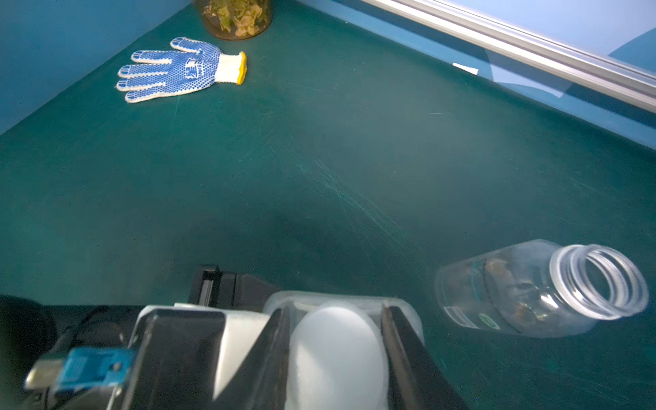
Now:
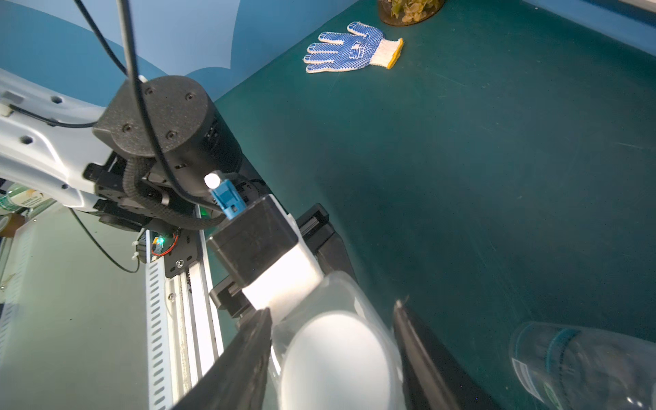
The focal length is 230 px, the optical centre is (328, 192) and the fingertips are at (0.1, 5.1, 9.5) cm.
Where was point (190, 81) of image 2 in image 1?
out of view
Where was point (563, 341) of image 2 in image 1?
[480, 272]
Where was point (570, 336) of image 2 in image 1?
[482, 266]
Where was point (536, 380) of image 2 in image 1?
[471, 315]
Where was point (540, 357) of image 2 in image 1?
[469, 295]
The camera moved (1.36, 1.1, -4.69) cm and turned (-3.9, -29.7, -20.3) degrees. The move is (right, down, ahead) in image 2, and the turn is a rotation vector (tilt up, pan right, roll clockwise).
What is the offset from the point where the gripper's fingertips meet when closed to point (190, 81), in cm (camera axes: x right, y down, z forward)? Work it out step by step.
Match in image 1: out of view, so can't triangulate
Estimated depth ≈ 16.6 cm
Right of the camera ≈ -10.0 cm
Down from the camera ≈ -7.4 cm
Offset = (right, down, depth) - fingertips = (-10.0, -7.4, 16.6) - (0.1, 5.1, 9.5) = (-10.1, -12.5, 7.1) cm
Between the fingers? no
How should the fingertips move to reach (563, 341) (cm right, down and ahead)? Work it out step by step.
Match in image 1: (480, 272)
Lens distortion: small
Without the rotation = (480, 272) rotated by (3.9, 29.7, 20.3) degrees = (677, 412)
Disparity in x = 677 - 563 = 114 px
Pixels from centre = 677 - 328 = 349 px
Depth = (focal length * move right - pixels from centre * move ahead) / disparity = (230 * 1.36 - 349 * (-4.69)) / 114 = (312.8 - (-1636.81)) / 114 = 1949.61 / 114 = 17.1 cm
Right of the camera ≈ 17.5 cm
Down from the camera ≈ 10.4 cm
Offset = (right, down, depth) - fingertips = (17.5, 10.4, 17.1) - (0.1, 5.1, 9.5) = (17.4, 5.3, 7.6) cm
Between the fingers? no
